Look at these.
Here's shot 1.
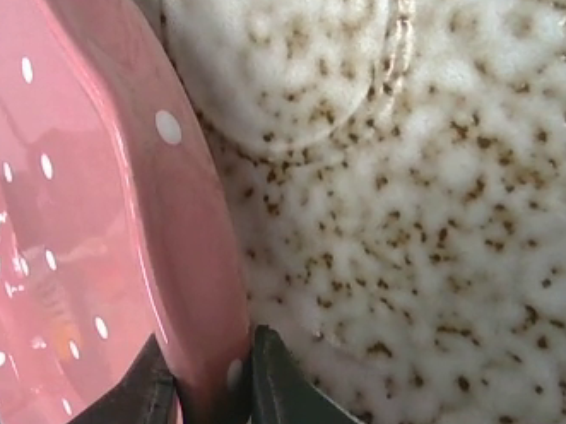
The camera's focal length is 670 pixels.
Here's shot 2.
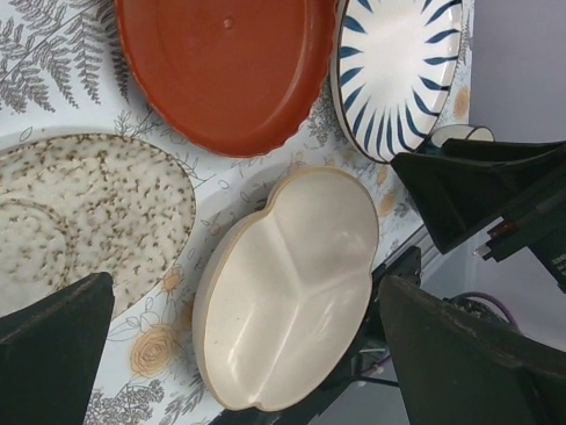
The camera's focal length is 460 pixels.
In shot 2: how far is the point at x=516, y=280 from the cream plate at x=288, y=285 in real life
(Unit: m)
Roughly 0.517 metres.

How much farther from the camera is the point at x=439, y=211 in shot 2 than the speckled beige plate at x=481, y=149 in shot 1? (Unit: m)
0.192 metres.

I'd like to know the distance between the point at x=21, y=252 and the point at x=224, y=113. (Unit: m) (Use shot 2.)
Roughly 0.153 metres.

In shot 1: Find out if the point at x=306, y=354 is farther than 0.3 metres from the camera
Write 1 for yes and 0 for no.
0

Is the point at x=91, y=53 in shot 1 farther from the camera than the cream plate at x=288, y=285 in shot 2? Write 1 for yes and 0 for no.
0

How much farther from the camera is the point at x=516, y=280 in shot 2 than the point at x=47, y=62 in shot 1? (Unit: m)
0.551 metres.

